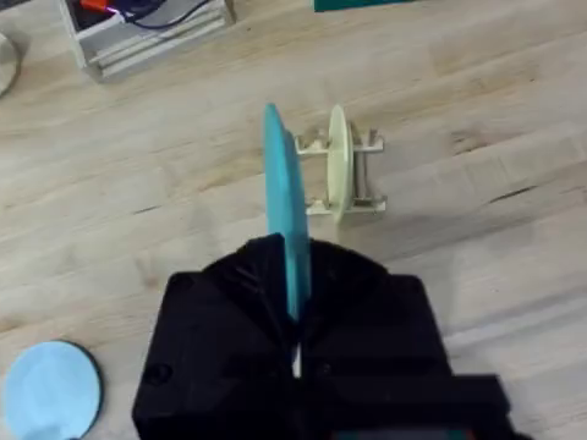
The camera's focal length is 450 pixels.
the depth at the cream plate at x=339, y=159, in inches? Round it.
16 in.
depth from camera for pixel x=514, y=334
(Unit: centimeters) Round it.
46 cm.
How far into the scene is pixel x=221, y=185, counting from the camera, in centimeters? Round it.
51 cm.
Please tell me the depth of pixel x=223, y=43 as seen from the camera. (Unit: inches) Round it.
21 in.
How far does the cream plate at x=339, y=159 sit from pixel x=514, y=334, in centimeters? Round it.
26 cm.
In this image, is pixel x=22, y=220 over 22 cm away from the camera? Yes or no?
Yes.
